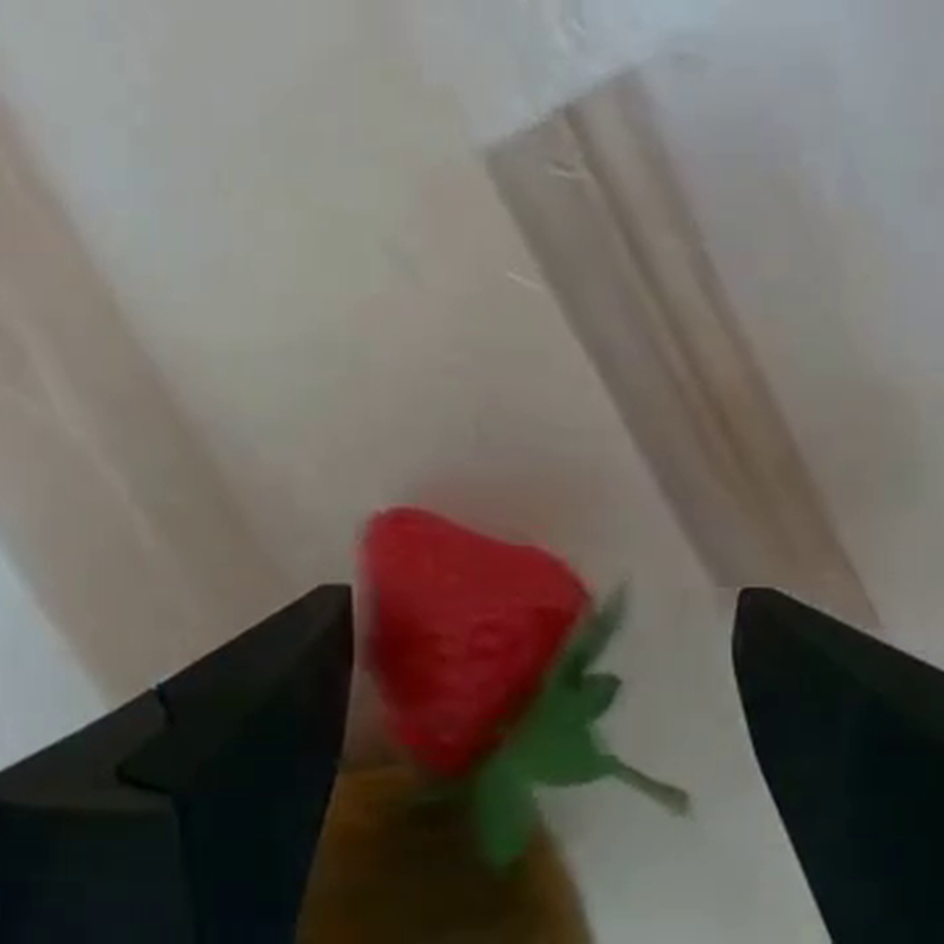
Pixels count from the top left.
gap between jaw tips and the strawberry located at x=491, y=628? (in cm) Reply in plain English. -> The straight-line distance between the gripper tips and the strawberry located at x=491, y=628 is 0.8 cm.
